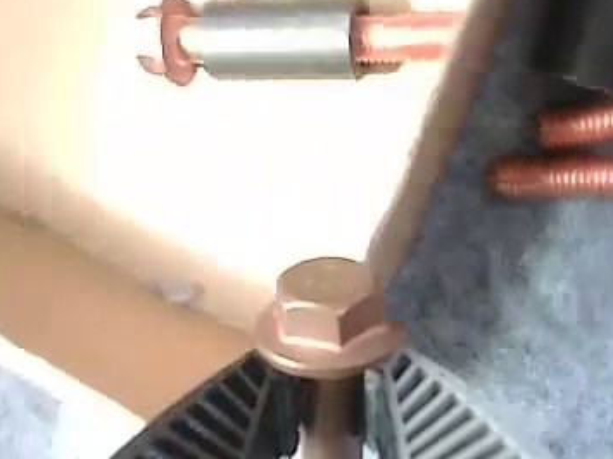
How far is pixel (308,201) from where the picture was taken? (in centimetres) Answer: 19.2 cm.
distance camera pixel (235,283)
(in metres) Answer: 0.205 m.
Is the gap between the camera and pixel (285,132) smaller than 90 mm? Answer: No.
